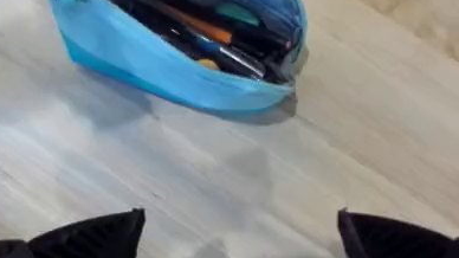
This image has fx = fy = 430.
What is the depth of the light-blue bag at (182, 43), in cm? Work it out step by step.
Actual size ≈ 22.0 cm
Edge pixels: (65, 43), (303, 43)
Size in the image = 303 − 65 = 238 px
Depth = focal length × actual size / size in the image = 430 × 22.0 / 238 = 39.7 cm
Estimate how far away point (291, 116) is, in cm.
42.2
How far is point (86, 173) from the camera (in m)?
0.42
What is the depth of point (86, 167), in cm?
42.3
